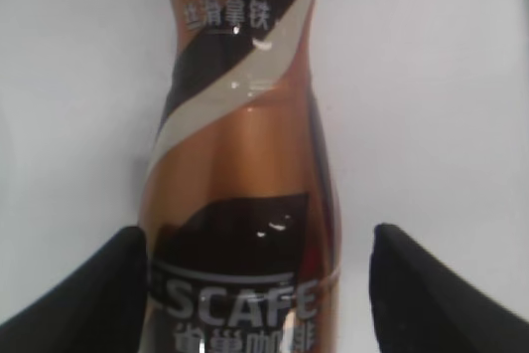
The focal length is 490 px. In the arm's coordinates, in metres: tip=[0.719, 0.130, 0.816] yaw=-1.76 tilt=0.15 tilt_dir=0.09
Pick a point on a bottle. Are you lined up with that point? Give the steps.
Bottle: pixel (240, 222)
Where the gripper would land: (257, 260)
Error right in the image ≈ -0.004 m
Error up in the image ≈ 0.012 m
Image right, in the arm's axes = (cos(yaw), sin(yaw)) = (cos(-1.76), sin(-1.76)) = (-0.188, -0.982)
Image up, in the arm's axes = (-sin(yaw), cos(yaw)) = (0.982, -0.188)
Move = error right * image right + error up * image up = -0.004 * (-0.188, -0.982) + 0.012 * (0.982, -0.188) = (0.013, 0.002) m
New position = tip + move = (0.719, 0.130) + (0.013, 0.002) = (0.732, 0.132) m
Distance to move = sqrt(0.013^2 + 0.002^2) = 0.013 m
Lined up (within 0.02 m)? 0.013 < 0.02, so yes
